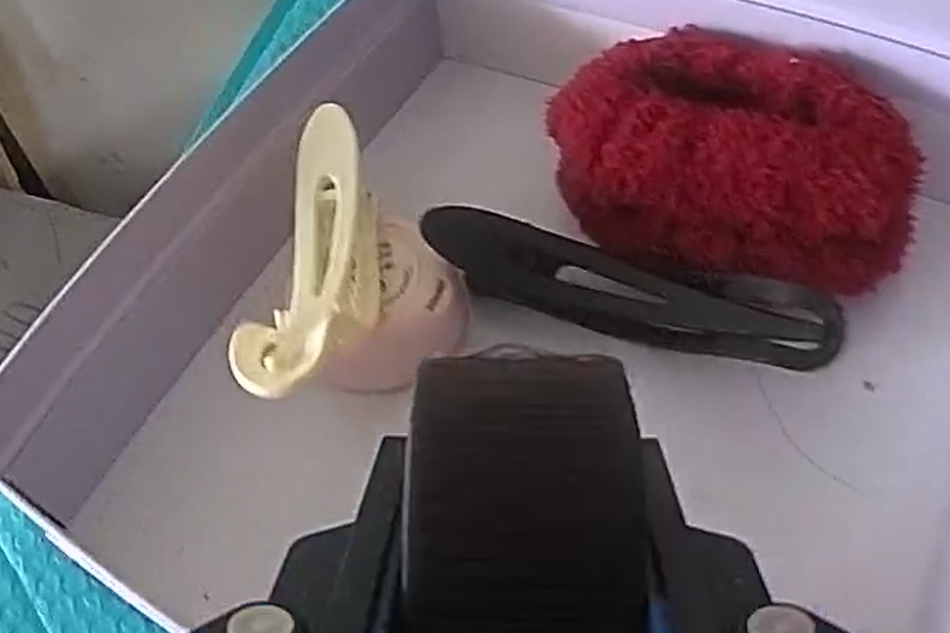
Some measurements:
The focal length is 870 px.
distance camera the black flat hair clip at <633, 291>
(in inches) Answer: The distance from the camera to the black flat hair clip at <633, 291> is 10.7 inches.
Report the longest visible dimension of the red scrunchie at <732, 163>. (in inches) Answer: The physical length of the red scrunchie at <732, 163> comes to roughly 4.7 inches.
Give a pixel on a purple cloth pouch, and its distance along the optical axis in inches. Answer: I don't see a purple cloth pouch.
